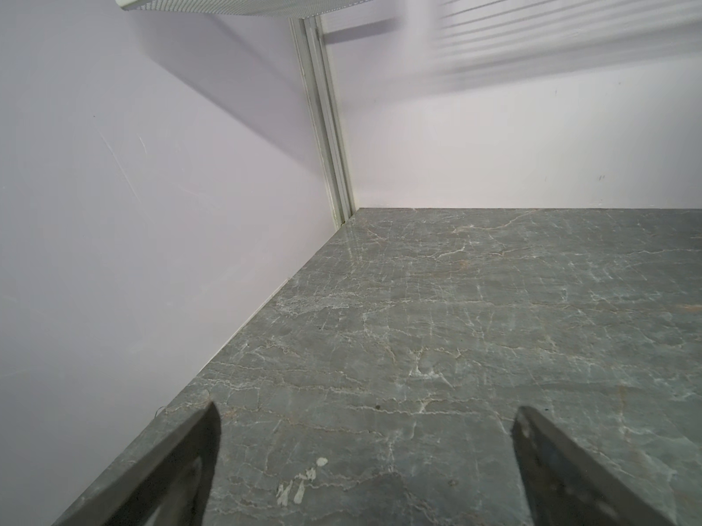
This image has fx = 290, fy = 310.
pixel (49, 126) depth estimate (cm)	23.7
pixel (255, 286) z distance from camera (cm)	42.3
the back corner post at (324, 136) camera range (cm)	51.8
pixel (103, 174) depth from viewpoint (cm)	26.8
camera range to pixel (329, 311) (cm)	33.9
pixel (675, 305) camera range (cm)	24.9
